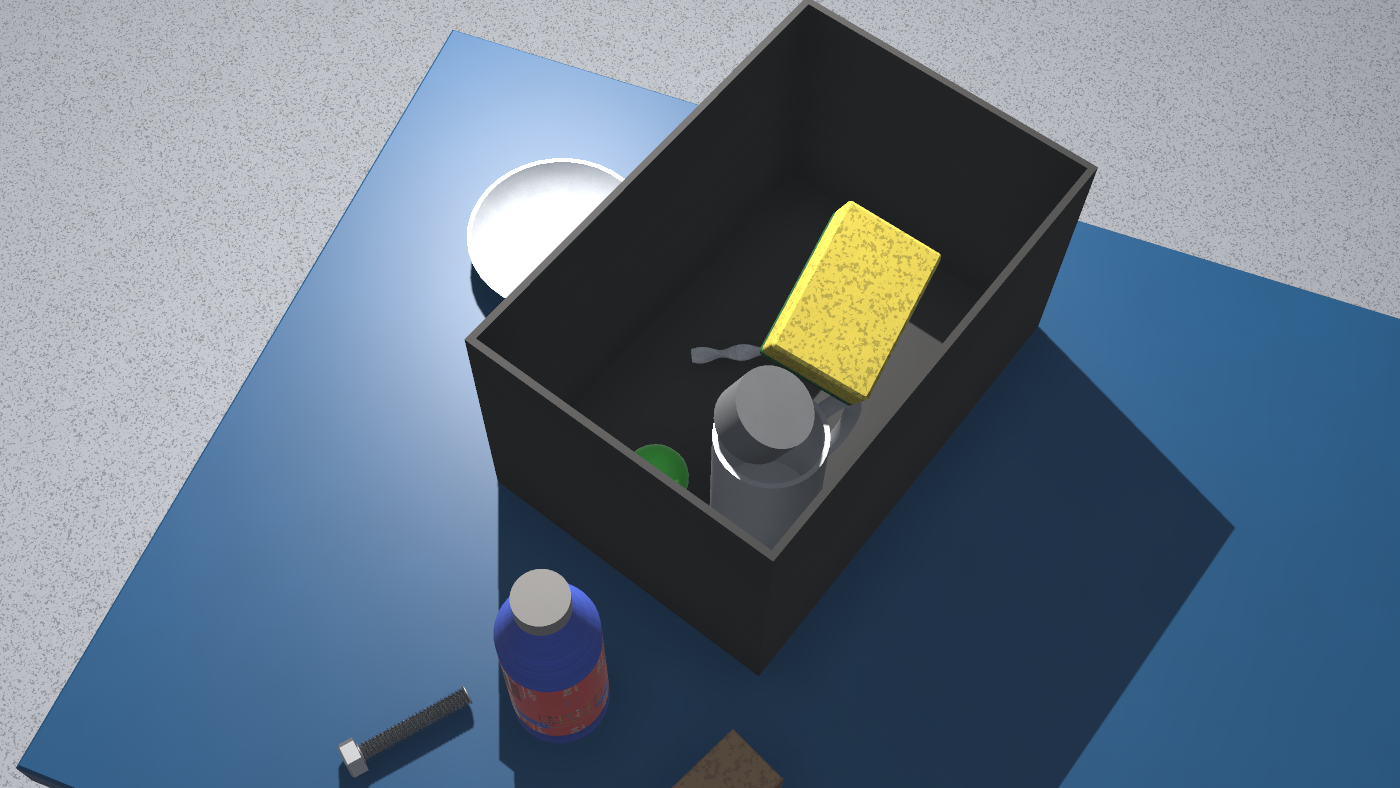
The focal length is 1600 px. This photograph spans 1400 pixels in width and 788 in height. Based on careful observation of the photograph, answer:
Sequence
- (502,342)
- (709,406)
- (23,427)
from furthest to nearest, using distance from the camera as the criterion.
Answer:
(23,427)
(709,406)
(502,342)

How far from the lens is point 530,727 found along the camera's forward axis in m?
0.888

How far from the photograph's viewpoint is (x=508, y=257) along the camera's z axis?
1.050 m

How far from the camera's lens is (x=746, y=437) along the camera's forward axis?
856 mm

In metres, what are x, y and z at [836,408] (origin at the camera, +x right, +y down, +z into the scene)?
(0.078, 0.008, 0.909)

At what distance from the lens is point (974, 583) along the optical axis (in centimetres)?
94.9

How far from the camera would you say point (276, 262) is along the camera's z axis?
6.773ft

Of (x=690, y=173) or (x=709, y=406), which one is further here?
(x=709, y=406)

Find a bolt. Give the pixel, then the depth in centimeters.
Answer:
(398, 732), 88.8 centimeters

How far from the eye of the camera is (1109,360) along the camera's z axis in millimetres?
1023

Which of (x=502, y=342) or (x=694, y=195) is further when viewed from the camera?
(x=694, y=195)

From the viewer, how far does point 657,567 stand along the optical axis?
0.896 meters

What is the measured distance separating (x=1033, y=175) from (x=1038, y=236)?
0.233ft

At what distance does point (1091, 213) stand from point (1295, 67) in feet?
1.320

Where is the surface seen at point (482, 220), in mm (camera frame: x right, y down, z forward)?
(-143, -114, 1049)

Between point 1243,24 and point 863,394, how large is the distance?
5.369 ft

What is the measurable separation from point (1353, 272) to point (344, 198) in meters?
1.321

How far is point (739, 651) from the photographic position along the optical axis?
910 millimetres

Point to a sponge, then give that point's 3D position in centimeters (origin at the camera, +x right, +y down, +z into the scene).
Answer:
(850, 304), at (8.3, -5.0, 88.5)
